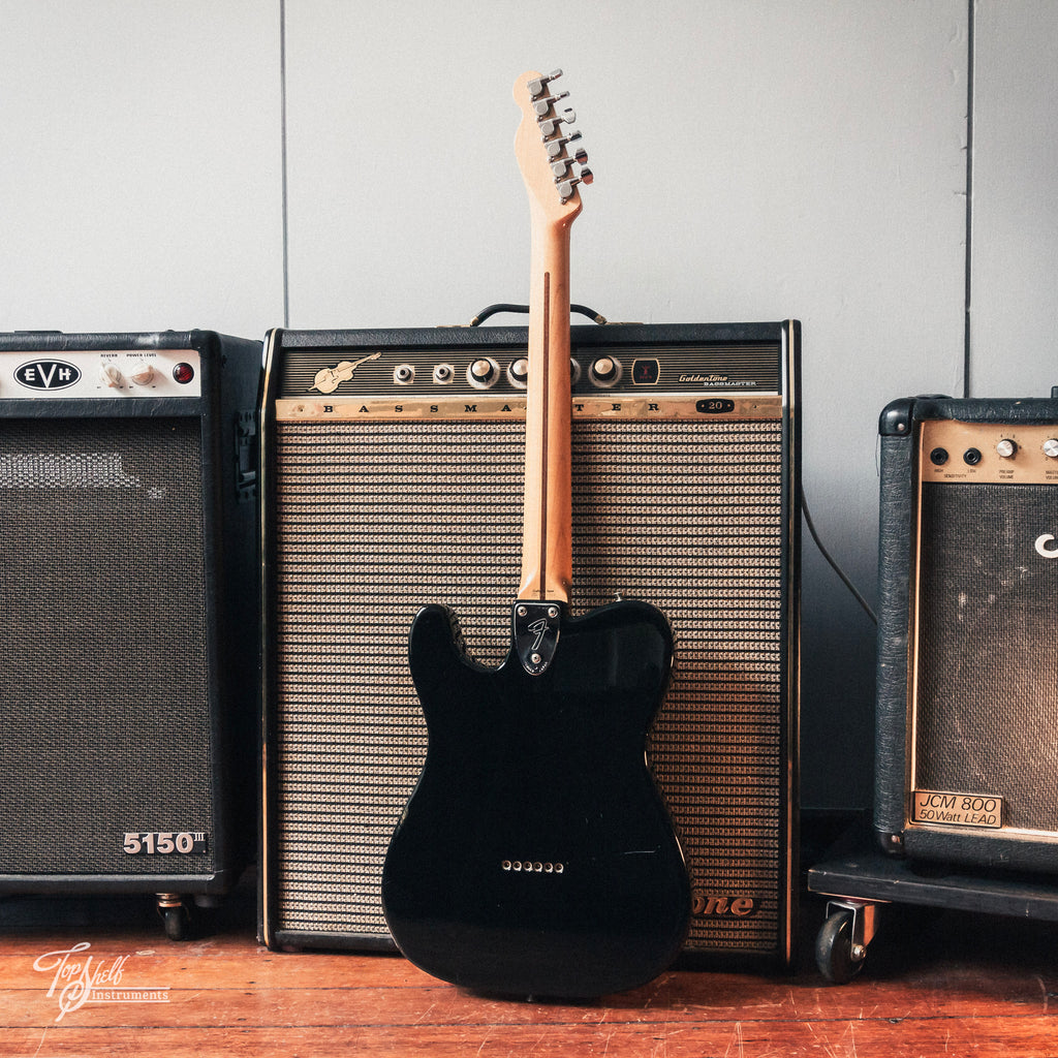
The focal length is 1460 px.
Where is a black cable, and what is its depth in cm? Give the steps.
Pixel: (833, 562)
Edges: (800, 489), (875, 623)
Span in pixels = sqrt((875 - 800)^2 + (623 - 489)^2) = 154 px
True span: about 20.0 cm
Distance from the camera = focal length * true span / span in pixels = 1460 * 20.0 / 154 = 189.6 cm
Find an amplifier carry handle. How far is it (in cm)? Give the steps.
Pixel: (526, 308)
Edges: (474, 316), (605, 317)
Span in pixels = sqrt((605 - 474)^2 + (317 - 316)^2) = 131 px
True span: about 15.2 cm
Distance from the camera = focal length * true span / span in pixels = 1460 * 15.2 / 131 = 169.4 cm
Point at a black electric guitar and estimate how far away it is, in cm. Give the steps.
Pixel: (547, 718)
Edges: (534, 992), (554, 78)
Span in pixels = sqrt((554 - 534)^2 + (992 - 78)^2) = 914 px
True span: about 95.7 cm
Distance from the camera = focal length * true span / span in pixels = 1460 * 95.7 / 914 = 152.9 cm
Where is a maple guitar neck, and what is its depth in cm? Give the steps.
Pixel: (548, 338)
Edges: (548, 80), (548, 600)
Span in pixels = 600 - 80 = 520 px
True span: about 56.0 cm
Distance from the camera = focal length * true span / span in pixels = 1460 * 56.0 / 520 = 157.2 cm
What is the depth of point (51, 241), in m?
1.996
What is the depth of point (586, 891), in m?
1.502
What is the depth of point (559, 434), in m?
1.560
